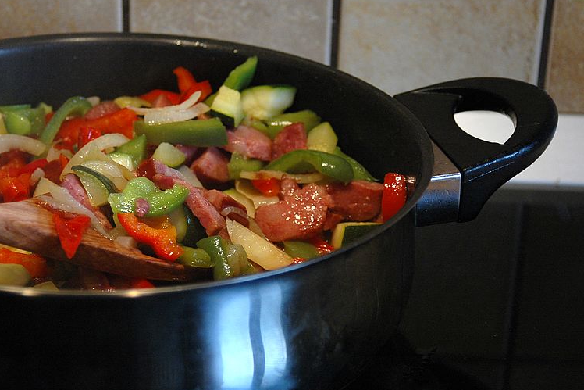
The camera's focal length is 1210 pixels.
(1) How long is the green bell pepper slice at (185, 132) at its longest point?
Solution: approximately 0.041m
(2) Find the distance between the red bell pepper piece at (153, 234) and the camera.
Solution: approximately 0.466m
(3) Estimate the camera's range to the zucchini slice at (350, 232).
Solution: approximately 0.496m
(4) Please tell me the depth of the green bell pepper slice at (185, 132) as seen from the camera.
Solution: approximately 0.536m
